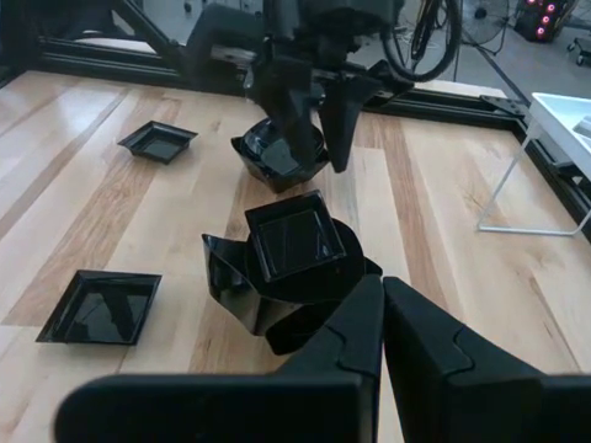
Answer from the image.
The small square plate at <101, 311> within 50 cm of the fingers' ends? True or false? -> True.
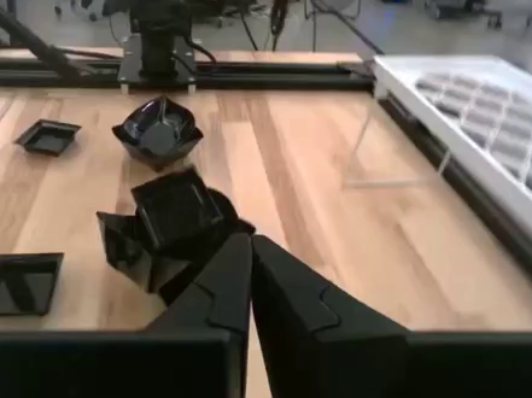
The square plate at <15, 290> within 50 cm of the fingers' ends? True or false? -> True.
